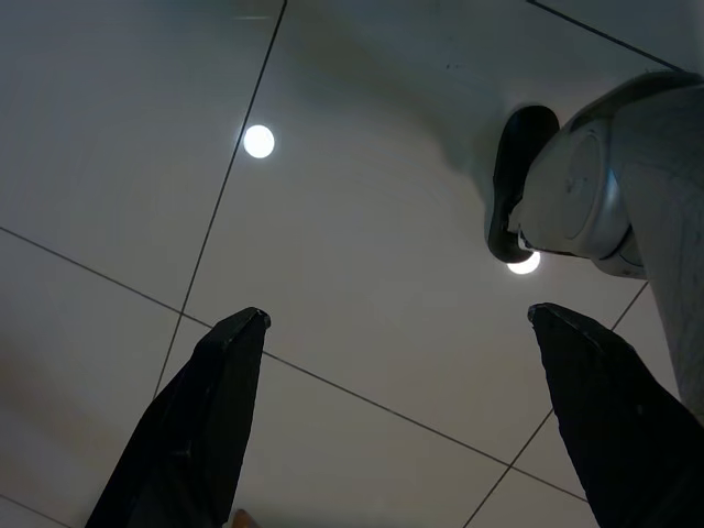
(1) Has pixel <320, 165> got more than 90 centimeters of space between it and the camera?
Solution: No
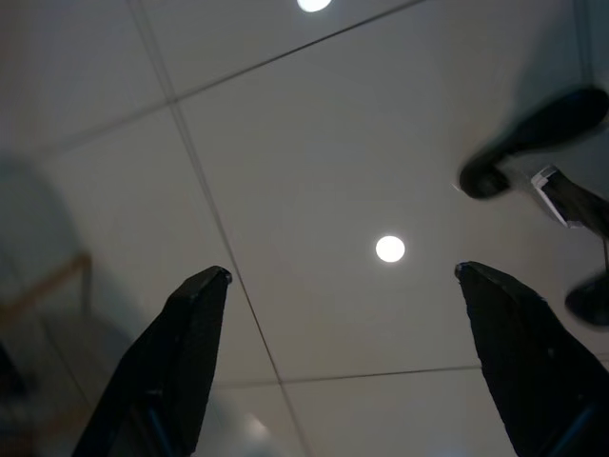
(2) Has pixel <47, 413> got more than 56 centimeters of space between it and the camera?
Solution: Yes
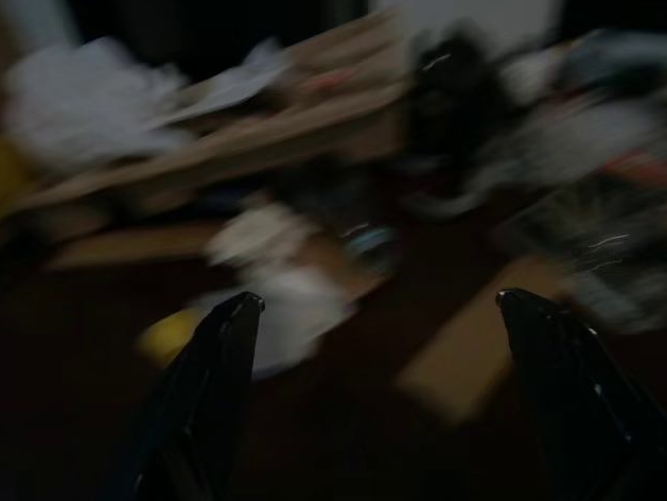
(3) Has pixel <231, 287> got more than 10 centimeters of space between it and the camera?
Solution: Yes
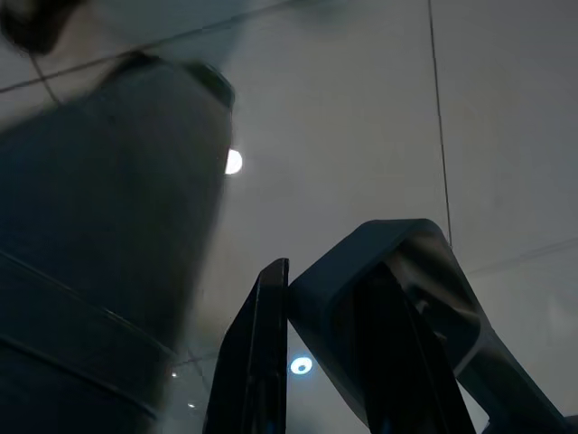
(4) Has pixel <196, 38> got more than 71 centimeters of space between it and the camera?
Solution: No
